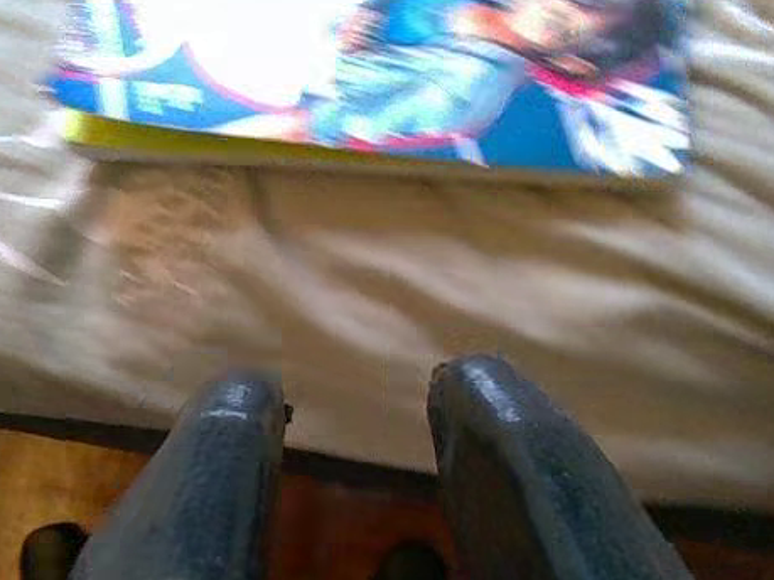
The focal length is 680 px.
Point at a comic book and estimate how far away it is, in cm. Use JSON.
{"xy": [370, 51], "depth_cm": 23.2}
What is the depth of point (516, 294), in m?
0.231
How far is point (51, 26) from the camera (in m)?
0.259
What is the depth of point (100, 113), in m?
0.242
